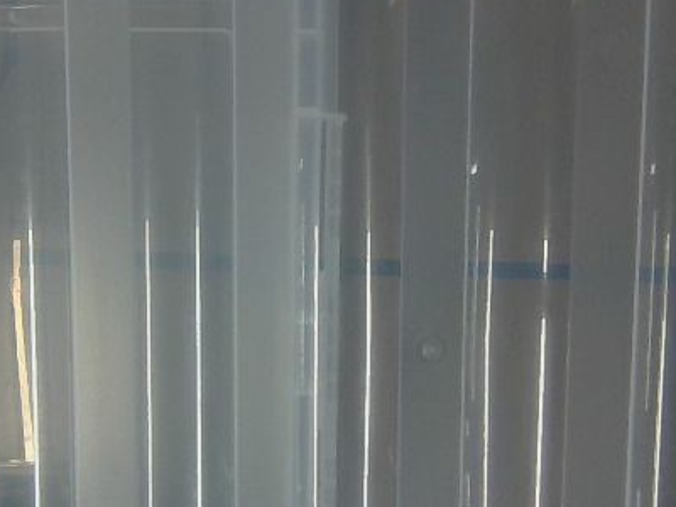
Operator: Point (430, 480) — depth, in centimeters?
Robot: 48.2 centimeters.
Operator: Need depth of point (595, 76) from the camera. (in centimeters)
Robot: 46.1 centimeters.
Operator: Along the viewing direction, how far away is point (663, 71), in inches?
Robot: 18.1 inches.
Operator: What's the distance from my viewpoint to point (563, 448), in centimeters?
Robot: 48.2 centimeters.
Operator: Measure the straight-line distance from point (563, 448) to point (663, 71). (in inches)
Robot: 9.1 inches.
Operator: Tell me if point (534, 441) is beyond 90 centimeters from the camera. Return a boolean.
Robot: False
